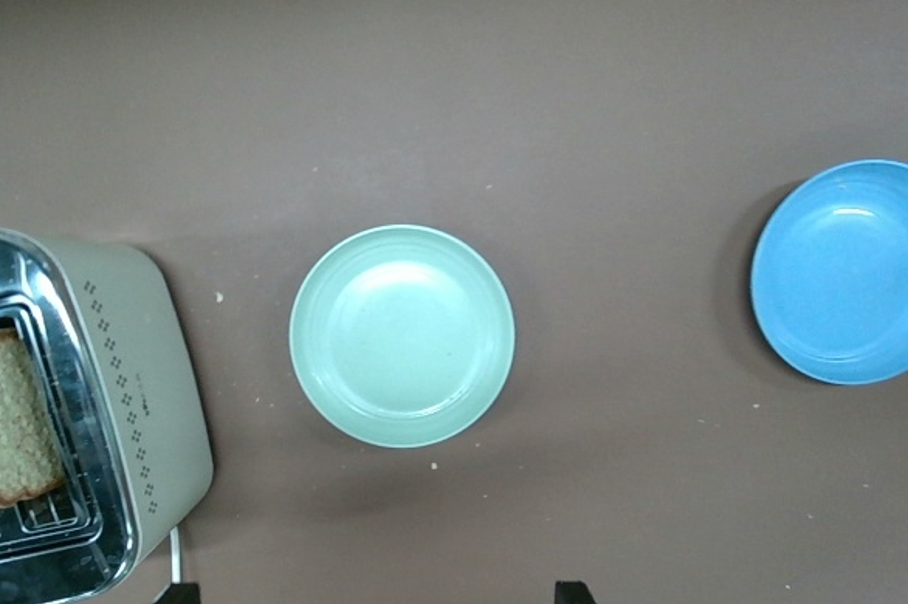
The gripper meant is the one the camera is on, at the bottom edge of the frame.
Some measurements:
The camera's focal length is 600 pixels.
From the viewpoint of this photo, the toaster is 44.5 centimetres away.
Getting the TCP in line with the toaster takes 18.9 centimetres to the left and 0.7 centimetres up.
In the tool frame, the up-or-down offset from the tool line to the mint-green plate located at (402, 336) is 5.6 centimetres up.
Along the tool axis, the mint-green plate sits beyond the tool tip by 39.4 centimetres.
